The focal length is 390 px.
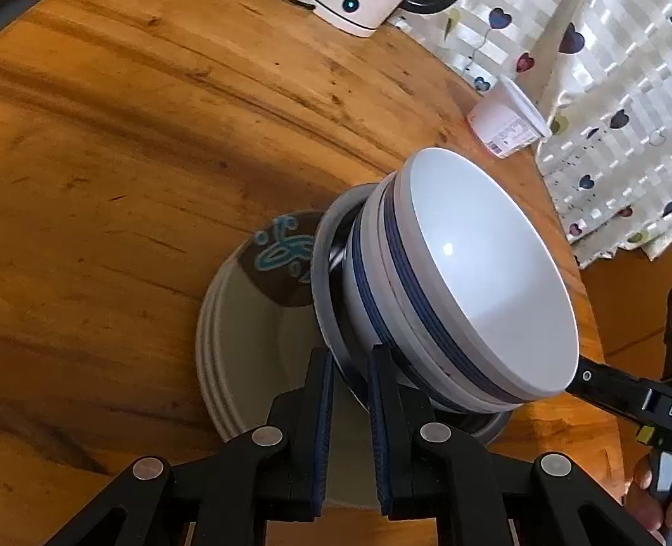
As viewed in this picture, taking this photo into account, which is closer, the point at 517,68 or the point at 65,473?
the point at 65,473

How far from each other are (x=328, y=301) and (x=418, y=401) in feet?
0.166

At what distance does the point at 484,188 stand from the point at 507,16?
2.078 ft

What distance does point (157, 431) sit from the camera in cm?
13.9

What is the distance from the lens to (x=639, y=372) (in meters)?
0.857

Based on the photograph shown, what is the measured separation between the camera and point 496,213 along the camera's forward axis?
0.596 ft

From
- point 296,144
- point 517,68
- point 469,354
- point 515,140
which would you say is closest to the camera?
point 469,354

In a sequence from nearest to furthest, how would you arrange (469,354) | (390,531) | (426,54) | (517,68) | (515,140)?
(469,354)
(390,531)
(515,140)
(426,54)
(517,68)

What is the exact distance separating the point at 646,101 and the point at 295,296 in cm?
104.0

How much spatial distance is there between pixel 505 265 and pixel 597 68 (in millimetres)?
660

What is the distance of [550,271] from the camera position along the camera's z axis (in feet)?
0.577

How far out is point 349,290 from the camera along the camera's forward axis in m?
0.131

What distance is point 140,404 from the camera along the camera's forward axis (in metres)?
0.140

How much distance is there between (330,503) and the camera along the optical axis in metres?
0.137

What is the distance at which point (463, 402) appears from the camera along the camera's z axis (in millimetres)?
125

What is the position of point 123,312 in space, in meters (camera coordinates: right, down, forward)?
(-0.093, 0.018, 0.152)

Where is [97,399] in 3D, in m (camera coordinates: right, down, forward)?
(-0.096, 0.052, 0.130)

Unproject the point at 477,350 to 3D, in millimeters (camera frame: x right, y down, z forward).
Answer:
(41, 23, 105)

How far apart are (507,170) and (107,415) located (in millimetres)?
581

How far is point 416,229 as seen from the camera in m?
0.112

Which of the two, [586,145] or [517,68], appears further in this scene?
[586,145]

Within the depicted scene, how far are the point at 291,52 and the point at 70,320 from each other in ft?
0.988

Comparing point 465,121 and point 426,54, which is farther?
point 426,54
